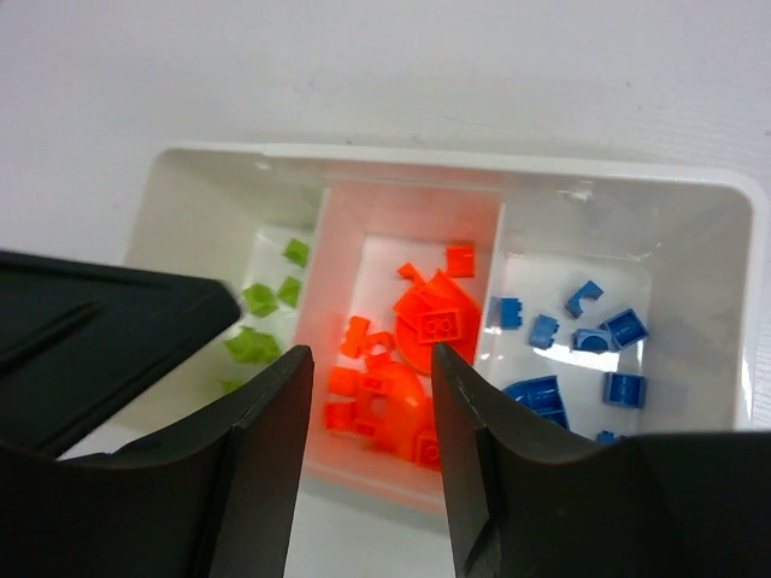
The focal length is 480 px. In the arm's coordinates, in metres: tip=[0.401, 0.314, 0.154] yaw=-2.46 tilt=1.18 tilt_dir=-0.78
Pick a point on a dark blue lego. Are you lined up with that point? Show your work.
Dark blue lego: at (628, 330)
Going straight down, the gripper lands at: (438, 388)
Gap right in the picture ≈ 0.098 m
Gap up in the picture ≈ 0.024 m
Picture right, in the arm's axes = (cos(yaw), sin(yaw)) = (cos(-2.46), sin(-2.46)) = (-0.777, -0.630)
Picture up, in the arm's axes = (-sin(yaw), cos(yaw)) = (0.630, -0.777)
Move = gap right × picture right + gap up × picture up = 0.098 × (-0.777, -0.630) + 0.024 × (0.630, -0.777) = (-0.061, -0.080) m
New position = tip + move = (0.401, 0.314) + (-0.061, -0.080) = (0.340, 0.234) m
Distance to move = √((-0.061)² + (-0.080)²) = 0.101 m
Lined up (within 0.02 m)? 0.101 ≥ 0.02, so no
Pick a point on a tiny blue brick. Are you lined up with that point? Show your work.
Tiny blue brick: at (510, 306)
Going straight down, the gripper lands at: (438, 388)
Gap right in the picture ≈ 0.042 m
Gap up in the picture ≈ 0.041 m
Picture right, in the arm's axes = (cos(yaw), sin(yaw)) = (cos(-2.46), sin(-2.46)) = (-0.777, -0.630)
Picture up, in the arm's axes = (-sin(yaw), cos(yaw)) = (0.630, -0.777)
Move = gap right × picture right + gap up × picture up = 0.042 × (-0.777, -0.630) + 0.041 × (0.630, -0.777) = (-0.007, -0.058) m
New position = tip + move = (0.401, 0.314) + (-0.007, -0.058) = (0.394, 0.256) m
Distance to move = √((-0.007)² + (-0.058)²) = 0.058 m
Lined up (within 0.02 m)? 0.058 ≥ 0.02, so no
